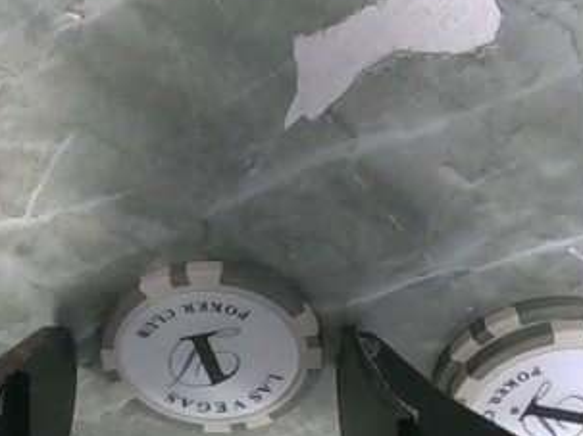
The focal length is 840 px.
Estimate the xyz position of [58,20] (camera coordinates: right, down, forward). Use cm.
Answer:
(-3.2, -2.7, 11.4)

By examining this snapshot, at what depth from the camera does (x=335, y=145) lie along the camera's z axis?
0.13 metres

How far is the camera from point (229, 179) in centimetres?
13.0

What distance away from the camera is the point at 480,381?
0.15m

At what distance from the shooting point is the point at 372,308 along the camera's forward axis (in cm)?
14.6

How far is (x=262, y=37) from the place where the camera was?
0.12 meters

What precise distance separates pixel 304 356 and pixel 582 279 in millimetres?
49

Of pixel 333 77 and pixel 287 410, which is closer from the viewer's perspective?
pixel 333 77

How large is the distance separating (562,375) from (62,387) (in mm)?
86

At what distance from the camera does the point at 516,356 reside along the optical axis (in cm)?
14.5

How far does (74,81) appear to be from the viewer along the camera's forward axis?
0.12 m

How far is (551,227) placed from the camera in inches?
5.40

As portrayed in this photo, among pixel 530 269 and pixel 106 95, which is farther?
pixel 530 269

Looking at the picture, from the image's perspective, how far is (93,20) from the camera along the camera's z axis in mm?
115

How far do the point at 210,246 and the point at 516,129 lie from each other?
0.05 m

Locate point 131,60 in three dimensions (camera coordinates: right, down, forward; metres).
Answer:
(-0.023, -0.022, 0.118)

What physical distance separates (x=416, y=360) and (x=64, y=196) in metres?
0.07

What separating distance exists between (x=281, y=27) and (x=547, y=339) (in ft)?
0.23

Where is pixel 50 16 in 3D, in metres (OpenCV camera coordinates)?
(-0.033, -0.028, 0.114)

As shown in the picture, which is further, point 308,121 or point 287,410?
point 287,410

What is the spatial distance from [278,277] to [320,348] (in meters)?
0.02
